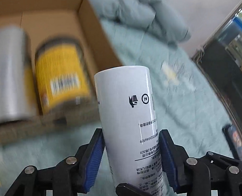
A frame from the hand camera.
depth from camera for the open cardboard box at (x=89, y=6)
Answer in cm.
Answer: 38.9 cm
depth from camera for point (x=13, y=138)
Answer in cm.
Answer: 18.7 cm
depth from camera for point (x=136, y=22)
Answer in cm.
Answer: 53.0 cm
depth from camera for the yellow-labelled jar at (x=60, y=76)
Answer in cm.
Answer: 20.4 cm
depth from camera for the white spray bottle at (x=127, y=110)
Answer in cm.
Answer: 9.5 cm
depth from camera for the silver cylinder at (x=7, y=76)
Answer in cm.
Answer: 16.7 cm
